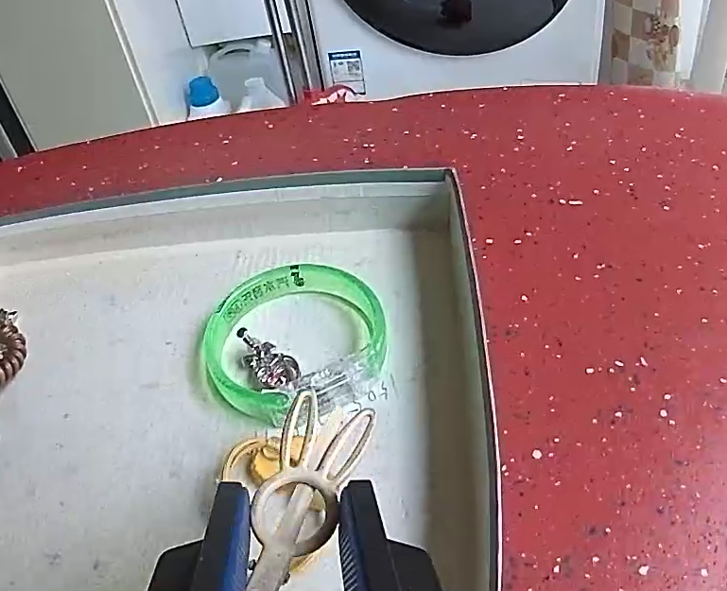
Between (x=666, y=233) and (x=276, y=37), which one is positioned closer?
(x=666, y=233)

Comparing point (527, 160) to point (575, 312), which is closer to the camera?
point (575, 312)

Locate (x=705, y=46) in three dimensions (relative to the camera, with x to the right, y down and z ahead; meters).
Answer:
(0.697, -0.509, 0.945)

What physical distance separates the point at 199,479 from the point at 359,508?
12.6 cm

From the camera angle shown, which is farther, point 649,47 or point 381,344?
point 649,47

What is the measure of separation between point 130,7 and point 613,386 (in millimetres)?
941

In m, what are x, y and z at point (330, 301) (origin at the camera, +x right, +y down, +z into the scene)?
(-0.015, 0.003, 0.260)

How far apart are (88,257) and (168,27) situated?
2.986 ft

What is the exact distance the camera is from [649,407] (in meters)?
0.21

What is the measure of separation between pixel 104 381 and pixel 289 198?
12.3 cm

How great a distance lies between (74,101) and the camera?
894mm

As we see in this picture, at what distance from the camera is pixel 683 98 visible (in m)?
0.36

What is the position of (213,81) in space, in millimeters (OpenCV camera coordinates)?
(-309, -465, 1163)

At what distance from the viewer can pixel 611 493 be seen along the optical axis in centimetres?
19.2

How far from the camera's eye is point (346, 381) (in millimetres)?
224

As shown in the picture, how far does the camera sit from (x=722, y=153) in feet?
1.06

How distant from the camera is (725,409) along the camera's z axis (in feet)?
0.68

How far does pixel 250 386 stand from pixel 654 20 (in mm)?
1250

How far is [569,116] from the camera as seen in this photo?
35.3 cm

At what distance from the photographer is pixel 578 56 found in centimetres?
111.5

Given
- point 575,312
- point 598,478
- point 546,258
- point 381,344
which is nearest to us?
point 598,478

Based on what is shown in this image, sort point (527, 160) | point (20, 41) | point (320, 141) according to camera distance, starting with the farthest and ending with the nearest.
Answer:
point (20, 41)
point (320, 141)
point (527, 160)

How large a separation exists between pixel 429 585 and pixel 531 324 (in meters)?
0.18
